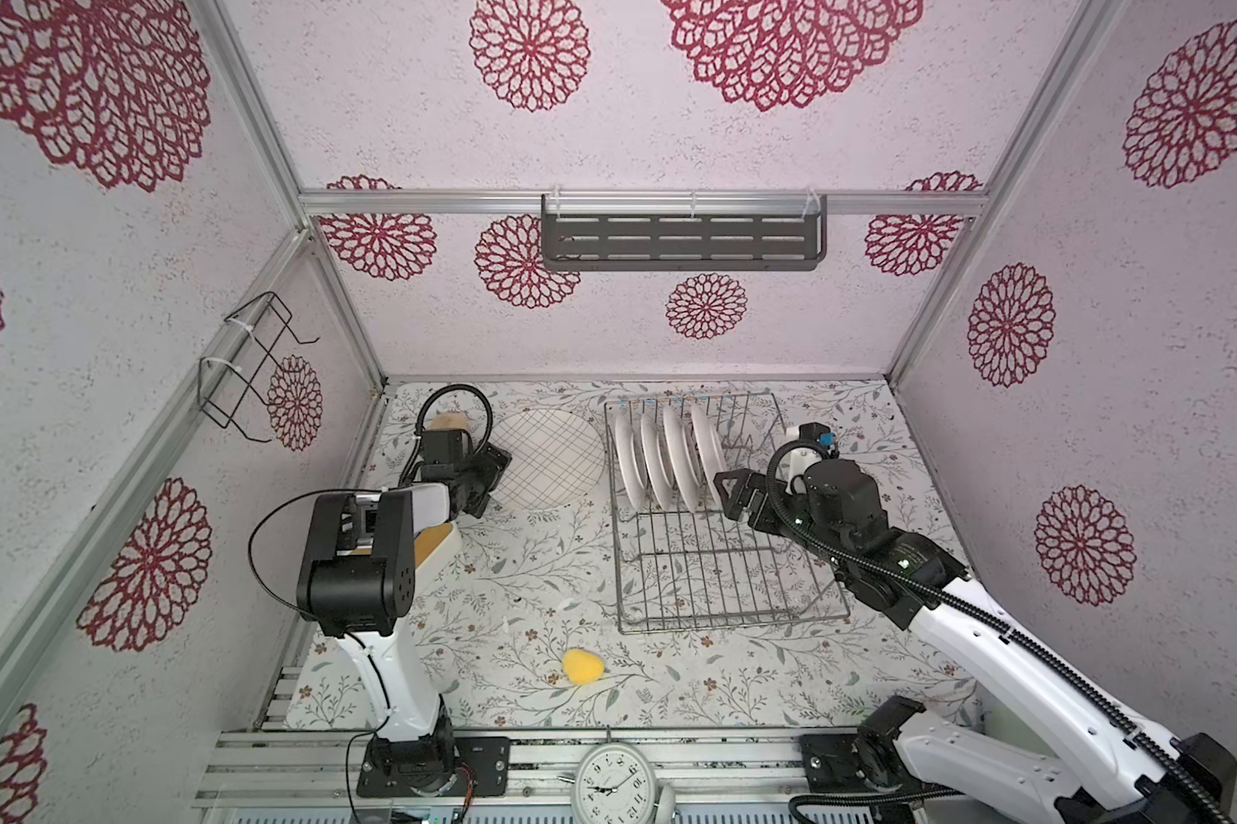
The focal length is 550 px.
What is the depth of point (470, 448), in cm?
89.8
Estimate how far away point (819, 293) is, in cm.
112.1
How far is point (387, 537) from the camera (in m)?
0.54
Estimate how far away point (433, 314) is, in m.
1.14
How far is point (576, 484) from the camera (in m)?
1.05
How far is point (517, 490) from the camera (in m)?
1.04
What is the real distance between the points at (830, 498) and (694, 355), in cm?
73.3
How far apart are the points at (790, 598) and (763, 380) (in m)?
0.51
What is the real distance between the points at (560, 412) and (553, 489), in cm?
19.9
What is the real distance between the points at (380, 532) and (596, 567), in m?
0.48
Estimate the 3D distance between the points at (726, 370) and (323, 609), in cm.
98.1
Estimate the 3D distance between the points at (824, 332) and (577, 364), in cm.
55.1
